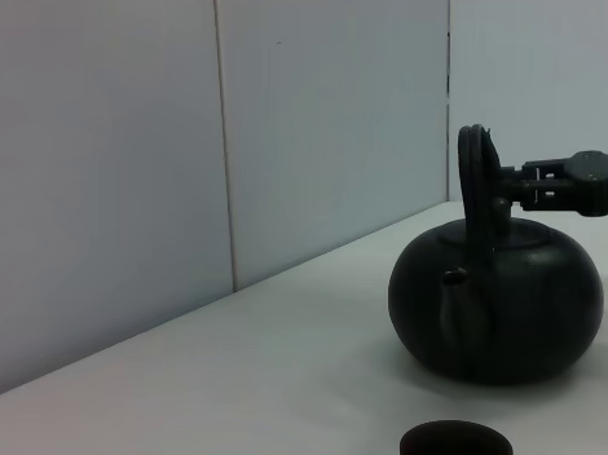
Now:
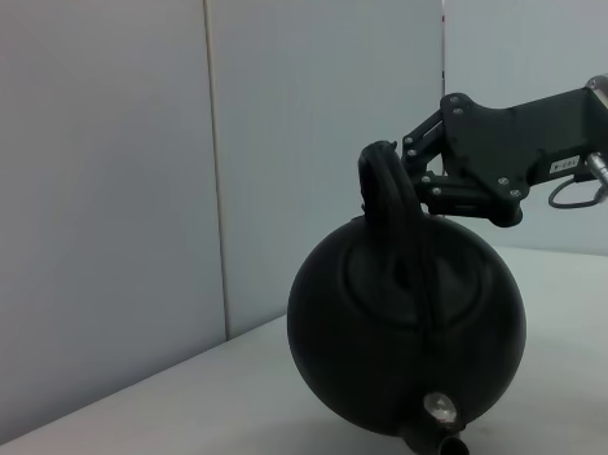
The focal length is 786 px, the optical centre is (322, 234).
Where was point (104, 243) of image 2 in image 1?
[116, 197]
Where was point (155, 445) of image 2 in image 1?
[168, 387]
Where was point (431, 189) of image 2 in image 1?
moved
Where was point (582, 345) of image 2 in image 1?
hidden
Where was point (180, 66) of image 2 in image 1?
[189, 24]
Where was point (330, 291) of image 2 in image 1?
moved
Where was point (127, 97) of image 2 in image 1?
[138, 54]
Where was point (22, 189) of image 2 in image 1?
[38, 143]
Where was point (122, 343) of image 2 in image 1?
[134, 293]
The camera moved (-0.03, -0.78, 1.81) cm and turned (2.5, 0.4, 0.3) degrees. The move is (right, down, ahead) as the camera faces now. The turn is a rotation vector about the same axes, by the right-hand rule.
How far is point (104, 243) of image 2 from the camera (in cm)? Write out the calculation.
Same point in image 1: (116, 197)
Lens distortion: small
With the camera's turn undone = (116, 197) rotated by (-2.5, -0.4, -0.3) degrees = (110, 232)
Disparity in y = 232 − 243 = -11 px
Pixels from centre = 232 − 234 = -2 px
Depth = (focal length × move down − pixels from centre × move ahead) / disparity = (786 × (-0.78) − (-2) × 1.81) / (-11) = (-613.08 − (-3.62)) / (-11) = -609.46 / (-11) = 55.4 cm
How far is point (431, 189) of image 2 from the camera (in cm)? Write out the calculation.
Same point in image 1: it moved, so can't triangulate
Depth ≈ 43.3 cm
